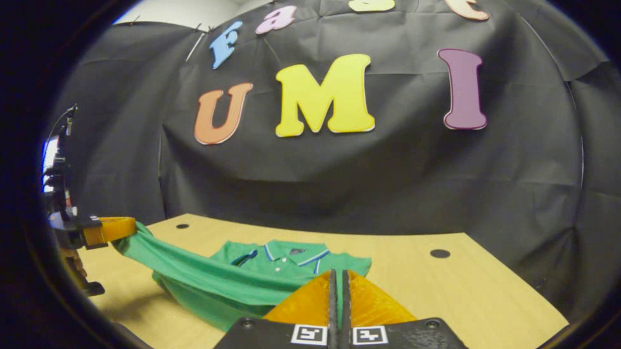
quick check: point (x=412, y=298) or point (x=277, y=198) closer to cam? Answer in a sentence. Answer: The nearer one is point (x=412, y=298).
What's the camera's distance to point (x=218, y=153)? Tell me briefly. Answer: Looks like 0.784 m.
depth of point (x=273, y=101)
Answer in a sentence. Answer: It's roughly 0.709 m from the lens.
